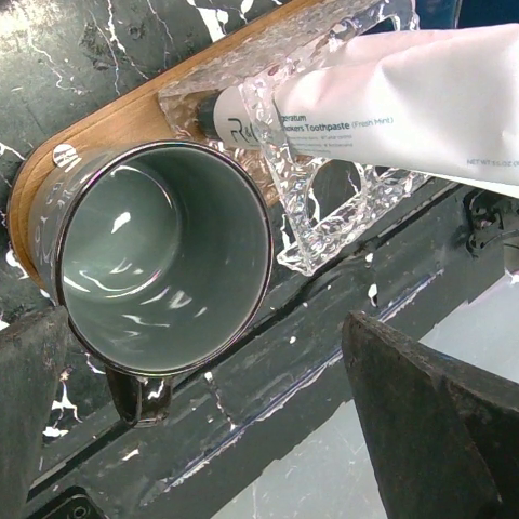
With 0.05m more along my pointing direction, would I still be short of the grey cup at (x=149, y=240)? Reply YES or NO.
YES
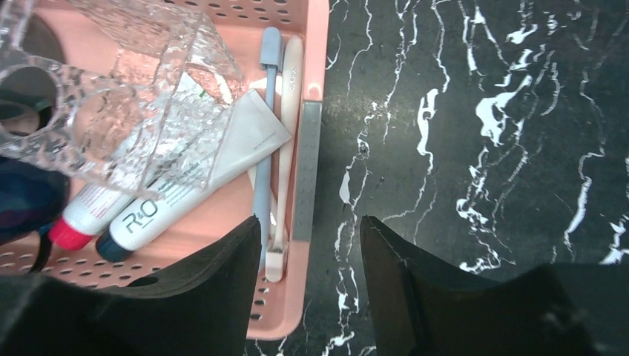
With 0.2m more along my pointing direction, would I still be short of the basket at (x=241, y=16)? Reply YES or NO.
NO
